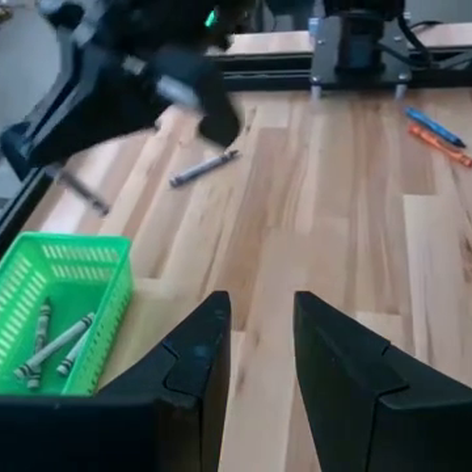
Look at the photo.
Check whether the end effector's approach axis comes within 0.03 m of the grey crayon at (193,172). No.
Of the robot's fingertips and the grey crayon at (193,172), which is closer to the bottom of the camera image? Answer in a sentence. The robot's fingertips are closer to the bottom edge than the grey crayon at (193,172).
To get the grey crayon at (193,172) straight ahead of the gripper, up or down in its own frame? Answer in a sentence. It's down.
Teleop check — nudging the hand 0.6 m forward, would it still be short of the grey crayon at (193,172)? No.
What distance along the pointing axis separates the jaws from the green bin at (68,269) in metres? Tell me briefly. Close to 0.269 m.
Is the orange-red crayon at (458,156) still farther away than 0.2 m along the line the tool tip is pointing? Yes.
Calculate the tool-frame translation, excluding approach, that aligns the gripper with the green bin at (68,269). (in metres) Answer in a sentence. Move 0.160 m left and 0.107 m down.
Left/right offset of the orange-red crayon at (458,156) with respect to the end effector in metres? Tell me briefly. Looks like 0.235 m right.
